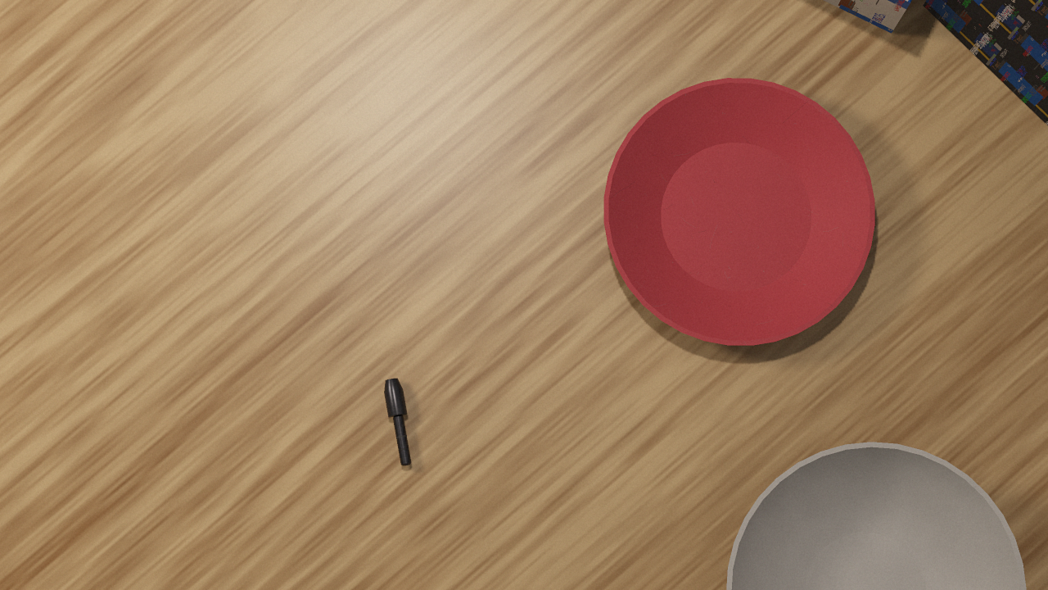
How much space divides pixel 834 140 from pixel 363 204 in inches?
11.23

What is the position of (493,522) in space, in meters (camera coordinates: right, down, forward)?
(-0.018, 0.134, 1.390)

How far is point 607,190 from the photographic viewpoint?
1.394 metres

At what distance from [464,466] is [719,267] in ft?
0.634

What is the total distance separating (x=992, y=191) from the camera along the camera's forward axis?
1.419 meters

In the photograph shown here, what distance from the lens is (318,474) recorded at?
1.394 metres

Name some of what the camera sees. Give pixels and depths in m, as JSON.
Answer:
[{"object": "plate", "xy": [738, 211], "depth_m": 1.413}]

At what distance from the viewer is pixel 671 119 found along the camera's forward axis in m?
1.406

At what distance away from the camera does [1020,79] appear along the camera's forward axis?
140.0 centimetres

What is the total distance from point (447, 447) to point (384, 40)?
0.824 ft

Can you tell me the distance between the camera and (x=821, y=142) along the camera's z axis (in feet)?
4.613

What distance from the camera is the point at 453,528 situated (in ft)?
4.559

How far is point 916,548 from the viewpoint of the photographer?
1.384 metres

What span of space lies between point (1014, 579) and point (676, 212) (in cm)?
29.2

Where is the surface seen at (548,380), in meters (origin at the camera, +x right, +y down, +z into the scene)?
(0.014, 0.051, 1.402)
